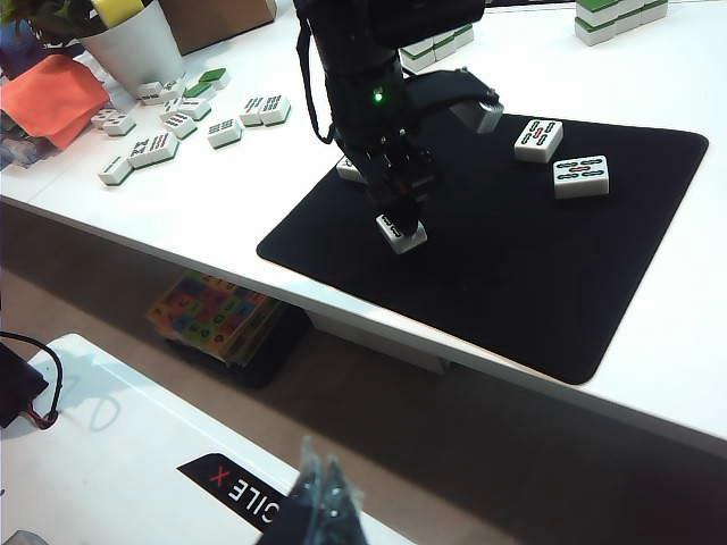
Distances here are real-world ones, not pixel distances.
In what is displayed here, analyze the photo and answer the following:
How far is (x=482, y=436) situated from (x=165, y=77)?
96.9 cm

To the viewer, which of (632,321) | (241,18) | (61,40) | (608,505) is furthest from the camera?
(241,18)

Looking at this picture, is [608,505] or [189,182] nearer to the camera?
[189,182]

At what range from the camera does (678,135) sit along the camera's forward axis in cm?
48.4

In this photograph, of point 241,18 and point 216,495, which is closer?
point 216,495

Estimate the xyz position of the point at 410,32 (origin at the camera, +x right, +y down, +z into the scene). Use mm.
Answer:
(27, -161, 349)

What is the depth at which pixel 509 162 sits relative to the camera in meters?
0.533

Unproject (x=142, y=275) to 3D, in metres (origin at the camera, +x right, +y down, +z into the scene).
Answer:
(-0.832, 0.016, 1.897)

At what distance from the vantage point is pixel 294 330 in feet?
4.803

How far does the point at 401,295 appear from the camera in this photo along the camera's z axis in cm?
46.0

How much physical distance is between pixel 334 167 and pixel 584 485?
80.9 centimetres

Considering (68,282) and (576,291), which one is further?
(68,282)

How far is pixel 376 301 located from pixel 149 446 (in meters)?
0.220

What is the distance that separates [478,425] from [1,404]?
3.030 feet

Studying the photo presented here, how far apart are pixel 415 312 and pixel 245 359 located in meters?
0.981

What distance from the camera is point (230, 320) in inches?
53.24

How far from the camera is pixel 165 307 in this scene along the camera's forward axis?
146.8 centimetres

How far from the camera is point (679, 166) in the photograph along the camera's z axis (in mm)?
458

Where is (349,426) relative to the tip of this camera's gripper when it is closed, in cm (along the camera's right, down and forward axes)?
(-4.1, 33.6, 114.7)

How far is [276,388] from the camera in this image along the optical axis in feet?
4.537

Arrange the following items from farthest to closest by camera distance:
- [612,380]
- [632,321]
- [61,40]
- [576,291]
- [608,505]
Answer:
[608,505] > [61,40] > [576,291] > [632,321] > [612,380]

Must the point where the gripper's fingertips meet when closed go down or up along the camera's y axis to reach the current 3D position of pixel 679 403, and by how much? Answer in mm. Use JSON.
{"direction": "down", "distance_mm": 48}

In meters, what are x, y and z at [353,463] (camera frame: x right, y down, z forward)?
(-0.037, 0.439, 1.177)

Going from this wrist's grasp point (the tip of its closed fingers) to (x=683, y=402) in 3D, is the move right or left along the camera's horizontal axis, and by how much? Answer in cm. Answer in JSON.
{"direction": "right", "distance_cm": 20.9}

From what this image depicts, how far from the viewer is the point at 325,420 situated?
1.274m

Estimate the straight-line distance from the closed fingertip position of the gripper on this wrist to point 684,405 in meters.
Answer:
0.317

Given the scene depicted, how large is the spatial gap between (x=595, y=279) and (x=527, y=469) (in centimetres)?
77.8
